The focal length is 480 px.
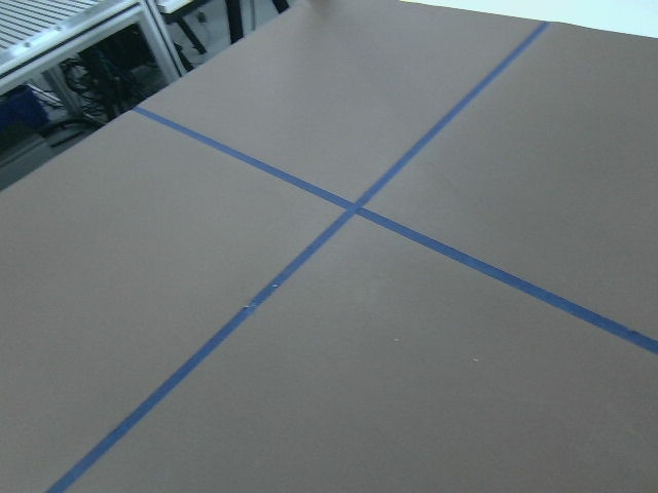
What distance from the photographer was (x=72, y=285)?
453 mm

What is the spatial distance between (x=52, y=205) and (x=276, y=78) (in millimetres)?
322

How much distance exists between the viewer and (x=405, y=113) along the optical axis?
539 mm

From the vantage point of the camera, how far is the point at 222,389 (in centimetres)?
34.7

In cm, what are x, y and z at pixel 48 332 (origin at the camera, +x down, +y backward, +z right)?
(7.3, -41.8, -24.6)

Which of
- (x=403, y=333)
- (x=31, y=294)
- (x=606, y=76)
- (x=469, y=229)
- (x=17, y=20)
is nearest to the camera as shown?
(x=403, y=333)

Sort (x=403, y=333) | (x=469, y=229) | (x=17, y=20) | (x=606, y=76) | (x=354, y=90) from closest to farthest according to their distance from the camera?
(x=403, y=333) < (x=469, y=229) < (x=606, y=76) < (x=354, y=90) < (x=17, y=20)

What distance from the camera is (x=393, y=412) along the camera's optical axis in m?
0.312

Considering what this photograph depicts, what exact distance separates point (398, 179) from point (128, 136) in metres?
0.372

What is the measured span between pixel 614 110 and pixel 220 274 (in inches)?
16.38

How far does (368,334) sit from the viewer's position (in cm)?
35.5

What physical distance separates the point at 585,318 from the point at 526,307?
0.125 ft

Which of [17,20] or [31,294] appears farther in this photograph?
[17,20]

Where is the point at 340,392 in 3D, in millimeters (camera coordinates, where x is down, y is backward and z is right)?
(99, -329, 8)

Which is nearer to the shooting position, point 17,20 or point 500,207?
point 500,207

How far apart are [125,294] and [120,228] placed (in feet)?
0.316

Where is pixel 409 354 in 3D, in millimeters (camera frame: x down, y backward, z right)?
(75, -338, 57)

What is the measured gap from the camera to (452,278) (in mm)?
375

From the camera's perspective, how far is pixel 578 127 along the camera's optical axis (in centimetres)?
46.7

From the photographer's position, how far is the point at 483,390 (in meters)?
0.311

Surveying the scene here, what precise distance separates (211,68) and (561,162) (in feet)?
1.672

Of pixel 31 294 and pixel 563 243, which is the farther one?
pixel 31 294

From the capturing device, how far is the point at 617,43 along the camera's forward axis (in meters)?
0.553
